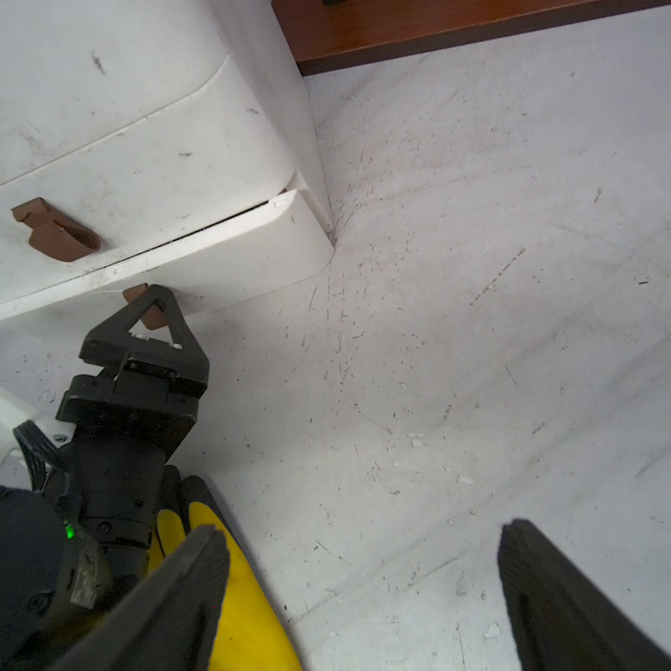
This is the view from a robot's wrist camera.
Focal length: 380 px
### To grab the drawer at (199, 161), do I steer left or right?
left

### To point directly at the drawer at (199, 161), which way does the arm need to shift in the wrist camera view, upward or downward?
up

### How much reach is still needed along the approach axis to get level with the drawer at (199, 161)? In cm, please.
about 15.4 centimetres

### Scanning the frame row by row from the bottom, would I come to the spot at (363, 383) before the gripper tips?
no

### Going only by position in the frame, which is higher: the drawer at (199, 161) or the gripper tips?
the drawer at (199, 161)

